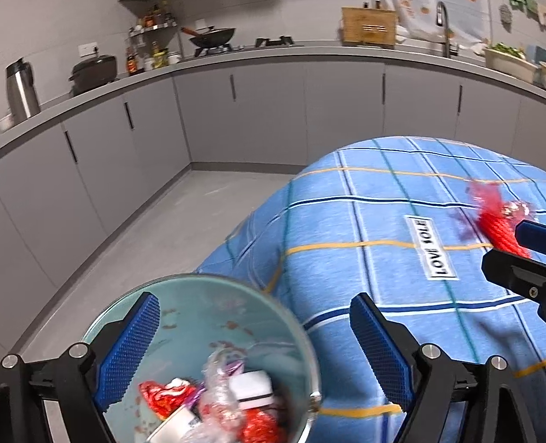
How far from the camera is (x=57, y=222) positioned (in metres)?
0.884

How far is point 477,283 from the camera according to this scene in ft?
0.671

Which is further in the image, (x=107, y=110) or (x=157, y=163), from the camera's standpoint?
(x=157, y=163)

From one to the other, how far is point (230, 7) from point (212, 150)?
3.764 ft

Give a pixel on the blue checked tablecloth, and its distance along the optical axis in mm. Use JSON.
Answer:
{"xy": [363, 208], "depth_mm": 304}

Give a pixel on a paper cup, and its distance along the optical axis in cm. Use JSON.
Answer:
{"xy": [183, 441], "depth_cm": 19.4}

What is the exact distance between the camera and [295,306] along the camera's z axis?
8.95 inches

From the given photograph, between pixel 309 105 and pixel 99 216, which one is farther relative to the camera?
pixel 309 105

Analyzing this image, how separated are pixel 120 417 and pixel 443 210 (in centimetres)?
45.7

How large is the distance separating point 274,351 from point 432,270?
0.594 feet

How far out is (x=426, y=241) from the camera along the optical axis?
25.8 cm

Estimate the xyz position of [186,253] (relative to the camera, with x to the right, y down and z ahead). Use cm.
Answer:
(-39.1, 14.8, 118.5)

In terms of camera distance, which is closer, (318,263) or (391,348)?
(391,348)

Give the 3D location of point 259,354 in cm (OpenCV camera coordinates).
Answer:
(-1.5, 16.5, 30.9)

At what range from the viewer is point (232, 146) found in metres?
1.668

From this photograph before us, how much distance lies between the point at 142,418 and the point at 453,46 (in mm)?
2189

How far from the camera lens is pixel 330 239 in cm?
26.6

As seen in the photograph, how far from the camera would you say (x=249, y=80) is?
53.94 inches

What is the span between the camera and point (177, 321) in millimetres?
288
